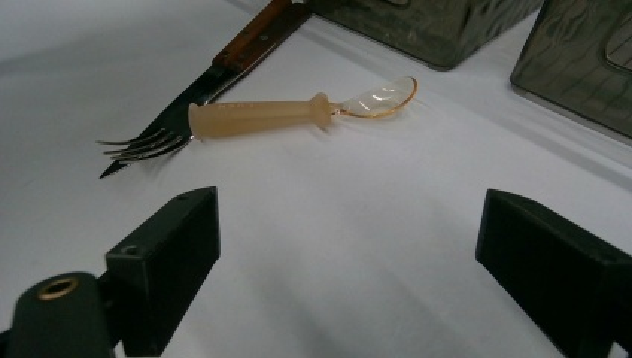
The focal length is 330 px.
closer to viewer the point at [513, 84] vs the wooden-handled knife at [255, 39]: The point at [513, 84]
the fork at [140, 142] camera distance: 18.7 centimetres
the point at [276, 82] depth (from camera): 22.0 centimetres
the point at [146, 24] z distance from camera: 29.9 centimetres
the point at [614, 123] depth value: 16.3 centimetres
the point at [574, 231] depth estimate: 7.0 centimetres
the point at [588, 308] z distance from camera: 6.2 centimetres
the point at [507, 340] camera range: 11.2 centimetres
